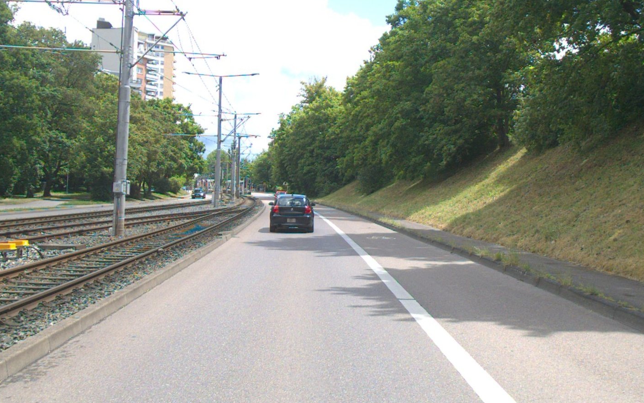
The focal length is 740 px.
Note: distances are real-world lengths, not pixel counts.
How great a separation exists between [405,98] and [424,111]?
4.82 meters

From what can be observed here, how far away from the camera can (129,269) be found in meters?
14.6

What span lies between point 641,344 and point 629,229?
743 centimetres

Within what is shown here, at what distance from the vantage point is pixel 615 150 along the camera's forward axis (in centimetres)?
2485

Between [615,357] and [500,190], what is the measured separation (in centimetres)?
2447

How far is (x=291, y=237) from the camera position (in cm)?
2567

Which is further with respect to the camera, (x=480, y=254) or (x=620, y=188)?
(x=620, y=188)

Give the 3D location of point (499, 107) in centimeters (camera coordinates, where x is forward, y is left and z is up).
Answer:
(4532, -1094, 552)

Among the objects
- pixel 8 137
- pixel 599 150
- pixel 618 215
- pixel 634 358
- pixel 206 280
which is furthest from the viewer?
pixel 8 137

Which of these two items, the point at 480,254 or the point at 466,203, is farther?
the point at 466,203

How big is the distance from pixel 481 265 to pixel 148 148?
67349mm

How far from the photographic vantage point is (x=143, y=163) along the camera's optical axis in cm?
7642

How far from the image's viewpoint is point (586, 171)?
80.6 feet

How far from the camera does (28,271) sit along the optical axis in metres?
13.6

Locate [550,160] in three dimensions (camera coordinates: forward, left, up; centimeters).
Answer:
(3153, -983, 169)

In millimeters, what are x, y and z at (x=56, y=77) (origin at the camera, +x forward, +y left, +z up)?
(75789, 27213, 12100)

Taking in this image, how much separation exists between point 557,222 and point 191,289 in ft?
34.9

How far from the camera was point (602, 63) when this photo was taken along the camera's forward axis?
2655 cm

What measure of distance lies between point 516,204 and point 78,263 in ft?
49.3

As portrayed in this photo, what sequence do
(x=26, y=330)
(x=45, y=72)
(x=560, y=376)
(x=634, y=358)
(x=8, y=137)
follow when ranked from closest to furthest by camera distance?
(x=560, y=376) → (x=634, y=358) → (x=26, y=330) → (x=8, y=137) → (x=45, y=72)

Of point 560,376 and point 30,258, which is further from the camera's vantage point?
point 30,258

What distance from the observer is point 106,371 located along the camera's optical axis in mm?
6339

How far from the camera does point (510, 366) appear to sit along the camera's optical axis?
6673mm
